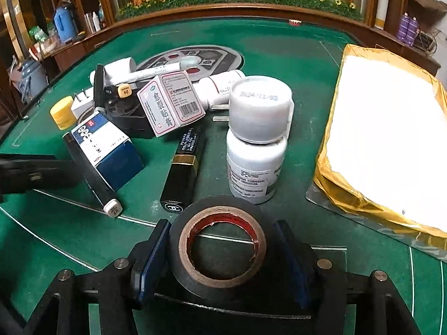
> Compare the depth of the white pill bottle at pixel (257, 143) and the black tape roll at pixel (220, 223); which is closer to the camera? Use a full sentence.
Depth-wise, of the white pill bottle at pixel (257, 143) and the black tape roll at pixel (220, 223), the nearer is the white pill bottle.
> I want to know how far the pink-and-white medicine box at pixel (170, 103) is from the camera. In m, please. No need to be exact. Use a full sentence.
Seen from the camera, the pink-and-white medicine box at pixel (170, 103) lies at a depth of 0.15 m.
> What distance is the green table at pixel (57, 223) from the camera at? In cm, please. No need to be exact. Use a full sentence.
The green table at pixel (57, 223) is at a depth of 14 cm.
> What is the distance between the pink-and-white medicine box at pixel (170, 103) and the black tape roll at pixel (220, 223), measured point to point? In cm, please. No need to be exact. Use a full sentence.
A string stretched from the pink-and-white medicine box at pixel (170, 103) to the black tape roll at pixel (220, 223) would measure 10 cm.
